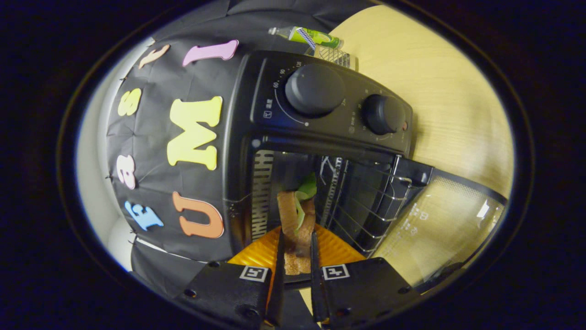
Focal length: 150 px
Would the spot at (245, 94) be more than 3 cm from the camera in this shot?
Yes.
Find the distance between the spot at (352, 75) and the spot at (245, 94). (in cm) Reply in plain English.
A straight line from the spot at (352, 75) to the spot at (245, 94) would be 7.9 cm long.
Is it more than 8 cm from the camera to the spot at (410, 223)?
Yes.
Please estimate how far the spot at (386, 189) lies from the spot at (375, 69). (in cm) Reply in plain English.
The distance of the spot at (386, 189) from the spot at (375, 69) is about 24.8 cm.
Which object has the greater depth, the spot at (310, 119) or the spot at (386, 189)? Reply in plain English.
Comparing how far the spot at (310, 119) and the spot at (386, 189) are from the camera, the farther is the spot at (386, 189).
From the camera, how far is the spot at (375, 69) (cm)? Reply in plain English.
The spot at (375, 69) lies at roughly 18.5 cm from the camera.
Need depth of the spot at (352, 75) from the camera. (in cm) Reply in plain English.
The z-distance from the camera to the spot at (352, 75) is 8.4 cm.
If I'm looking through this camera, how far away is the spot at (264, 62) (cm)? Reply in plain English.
Seen from the camera, the spot at (264, 62) lies at a depth of 6.8 cm.
